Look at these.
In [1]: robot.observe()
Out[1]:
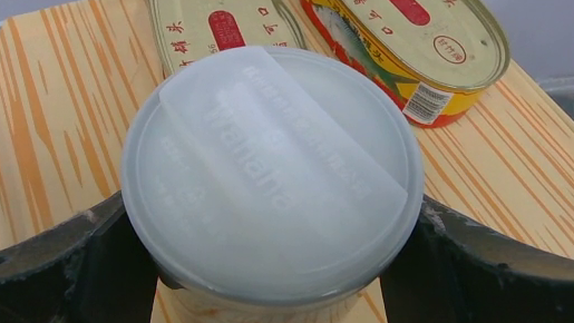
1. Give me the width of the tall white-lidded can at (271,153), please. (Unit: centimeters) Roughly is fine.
around 6 cm
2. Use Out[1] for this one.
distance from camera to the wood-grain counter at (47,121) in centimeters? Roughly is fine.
around 22 cm
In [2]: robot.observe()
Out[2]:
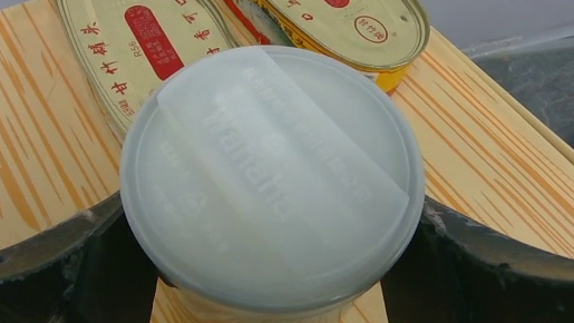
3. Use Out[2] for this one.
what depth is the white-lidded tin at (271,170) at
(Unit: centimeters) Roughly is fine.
around 9 cm
